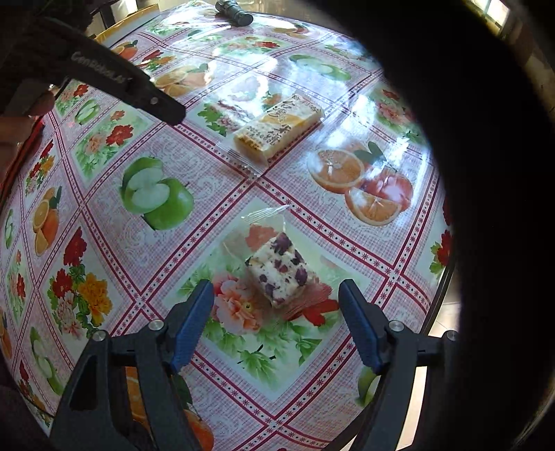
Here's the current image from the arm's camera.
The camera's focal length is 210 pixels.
Behind the surface at <278, 138>, at a greater camera distance, sits the surface at <326, 70>, by sixty-five millimetres.
Of the surface at <336, 61> and the surface at <289, 125>, the one farther from the camera is the surface at <336, 61>.
From the viewpoint of this photo, the surface at <197, 205> is one hundred forty-seven millimetres away.
